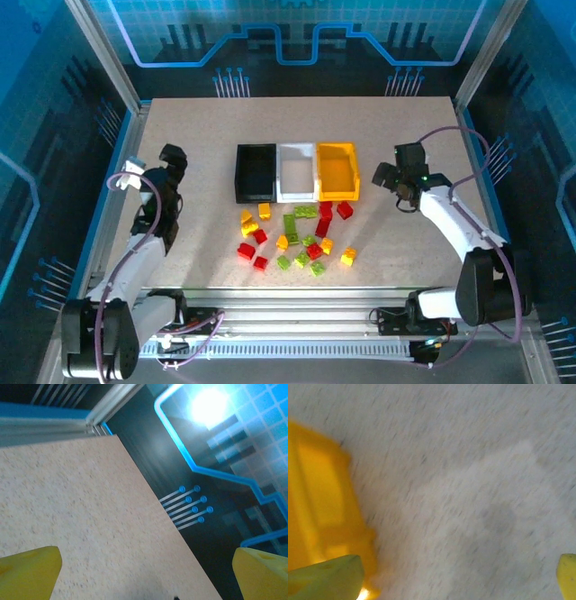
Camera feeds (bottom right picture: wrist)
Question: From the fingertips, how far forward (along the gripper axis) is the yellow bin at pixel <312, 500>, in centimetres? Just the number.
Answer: 7.3

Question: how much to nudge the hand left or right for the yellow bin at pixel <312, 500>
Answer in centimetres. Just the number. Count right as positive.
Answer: -11.2

